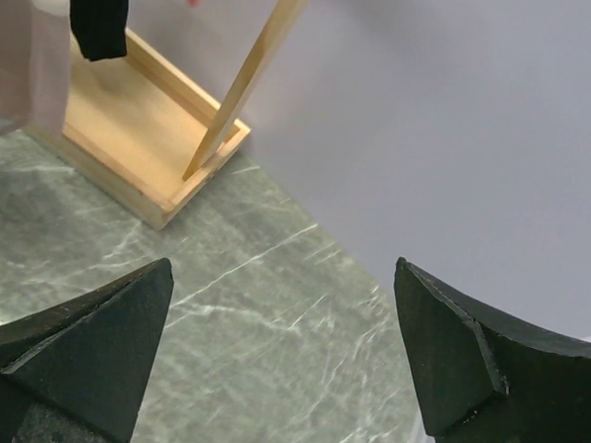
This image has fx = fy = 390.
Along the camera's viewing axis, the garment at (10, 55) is 0.300 metres out.
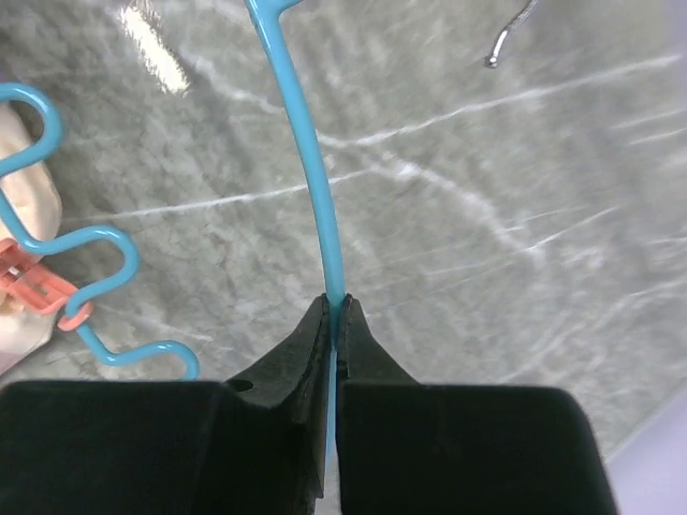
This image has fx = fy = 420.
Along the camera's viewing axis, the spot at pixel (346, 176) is 0.276 metres out.
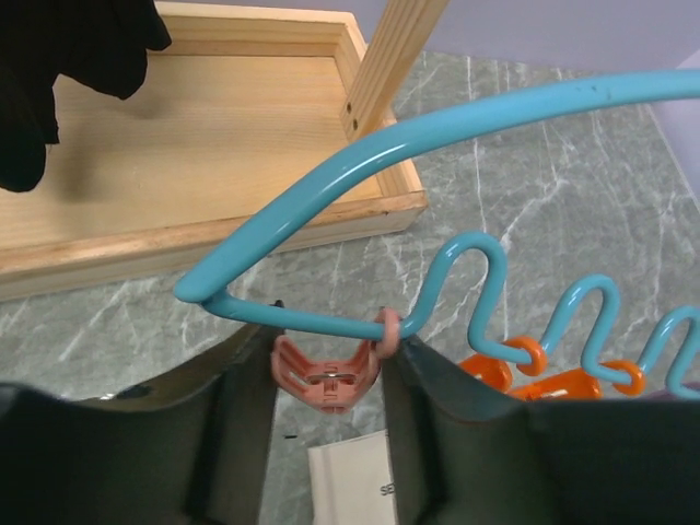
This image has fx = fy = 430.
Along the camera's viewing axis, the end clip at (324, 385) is 0.138 metres out.
